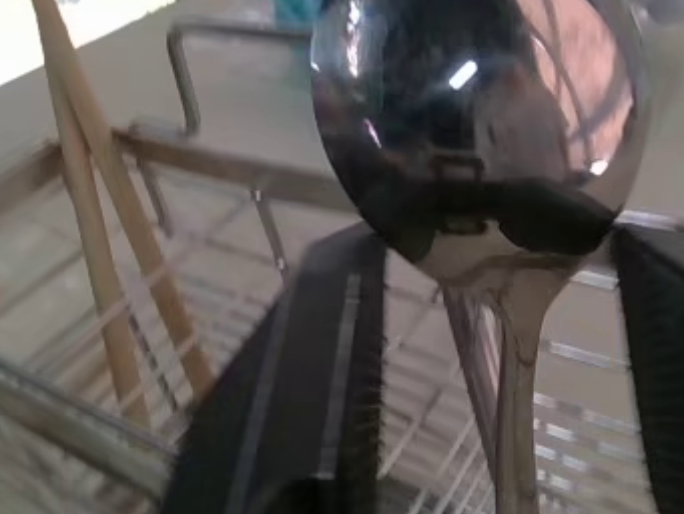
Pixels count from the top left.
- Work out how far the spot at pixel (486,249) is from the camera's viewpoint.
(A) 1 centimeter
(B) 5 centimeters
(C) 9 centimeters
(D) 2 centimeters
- C
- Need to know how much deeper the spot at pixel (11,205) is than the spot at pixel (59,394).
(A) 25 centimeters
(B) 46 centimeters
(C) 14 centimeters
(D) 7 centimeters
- D
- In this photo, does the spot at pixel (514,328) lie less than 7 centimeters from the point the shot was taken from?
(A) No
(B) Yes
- A
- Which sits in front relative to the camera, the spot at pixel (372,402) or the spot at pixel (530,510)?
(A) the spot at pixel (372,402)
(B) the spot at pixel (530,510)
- A
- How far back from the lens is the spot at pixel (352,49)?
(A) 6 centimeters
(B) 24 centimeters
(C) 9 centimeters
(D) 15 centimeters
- C
